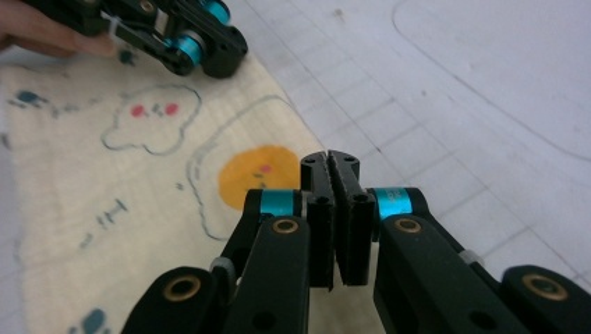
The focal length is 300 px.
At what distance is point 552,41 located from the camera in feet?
0.493

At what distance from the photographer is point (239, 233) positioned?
7.7 cm

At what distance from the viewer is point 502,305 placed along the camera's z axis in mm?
47

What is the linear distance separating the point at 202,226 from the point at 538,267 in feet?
0.388

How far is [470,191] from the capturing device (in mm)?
121

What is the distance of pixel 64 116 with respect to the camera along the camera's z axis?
0.624 feet

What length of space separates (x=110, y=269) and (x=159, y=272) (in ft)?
0.082

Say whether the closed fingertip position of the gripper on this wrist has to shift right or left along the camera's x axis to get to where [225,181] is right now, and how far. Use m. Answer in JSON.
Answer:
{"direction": "left", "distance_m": 0.042}

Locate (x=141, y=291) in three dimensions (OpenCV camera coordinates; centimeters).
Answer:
(-6.4, 5.2, 12.6)

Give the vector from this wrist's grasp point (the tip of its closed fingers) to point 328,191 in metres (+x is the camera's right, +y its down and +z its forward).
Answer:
(0.000, 0.000, -0.031)

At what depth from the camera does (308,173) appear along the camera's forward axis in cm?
9.5

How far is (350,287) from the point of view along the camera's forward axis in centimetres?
9.4

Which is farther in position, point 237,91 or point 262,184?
point 237,91

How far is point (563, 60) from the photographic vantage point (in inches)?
5.63

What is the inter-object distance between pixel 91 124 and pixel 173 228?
0.326ft

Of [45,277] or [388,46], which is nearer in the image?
[45,277]

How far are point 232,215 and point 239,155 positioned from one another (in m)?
0.031

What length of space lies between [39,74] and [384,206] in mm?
243

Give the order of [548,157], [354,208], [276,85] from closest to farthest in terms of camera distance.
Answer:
[354,208] → [548,157] → [276,85]

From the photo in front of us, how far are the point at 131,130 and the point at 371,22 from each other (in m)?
0.156

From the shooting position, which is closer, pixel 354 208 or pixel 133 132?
pixel 354 208

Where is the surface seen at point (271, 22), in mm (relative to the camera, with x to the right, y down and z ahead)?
(-16, -96, 202)

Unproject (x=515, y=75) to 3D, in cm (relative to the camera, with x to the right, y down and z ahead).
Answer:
(10.5, -4.4, 14.4)

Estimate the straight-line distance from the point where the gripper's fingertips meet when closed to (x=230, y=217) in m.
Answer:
0.047

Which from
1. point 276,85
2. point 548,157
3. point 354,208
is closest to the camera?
point 354,208

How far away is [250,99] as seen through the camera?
0.548 feet

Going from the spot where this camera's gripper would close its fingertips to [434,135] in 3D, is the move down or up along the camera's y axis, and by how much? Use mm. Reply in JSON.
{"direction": "up", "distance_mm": 21}
